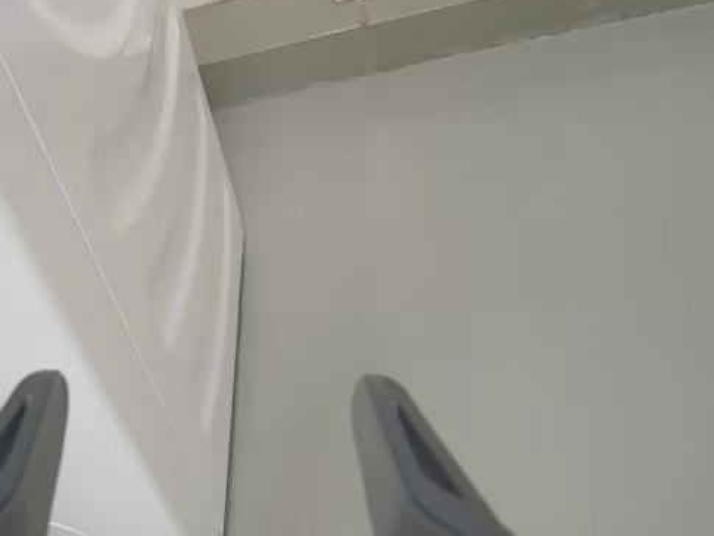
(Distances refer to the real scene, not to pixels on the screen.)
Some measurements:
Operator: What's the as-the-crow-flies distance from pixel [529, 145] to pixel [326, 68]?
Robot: 29.9 centimeters.
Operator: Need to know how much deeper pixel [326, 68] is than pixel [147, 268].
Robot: 55.9 centimeters.
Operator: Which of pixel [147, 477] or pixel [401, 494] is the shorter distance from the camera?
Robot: Pixel [401, 494].
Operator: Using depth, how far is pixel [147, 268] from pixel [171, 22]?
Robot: 25.8 centimeters.
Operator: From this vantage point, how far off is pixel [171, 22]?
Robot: 57.9 centimeters.
